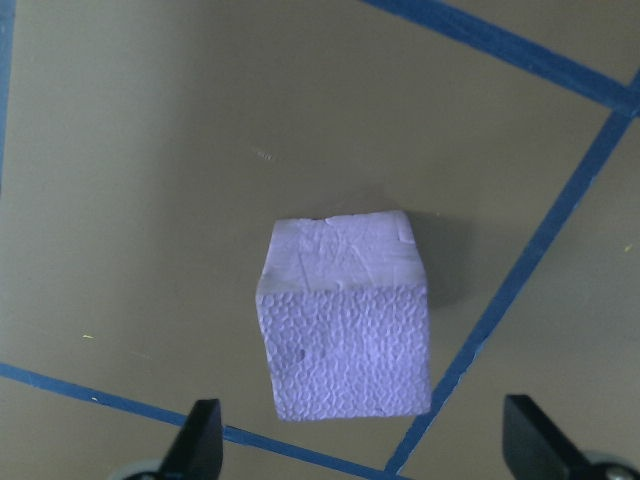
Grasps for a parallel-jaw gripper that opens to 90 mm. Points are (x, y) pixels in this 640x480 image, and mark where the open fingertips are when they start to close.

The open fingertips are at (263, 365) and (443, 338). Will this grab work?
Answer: Yes

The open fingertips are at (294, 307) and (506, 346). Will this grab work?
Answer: No

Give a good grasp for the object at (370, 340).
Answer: [[250, 316], [447, 303]]

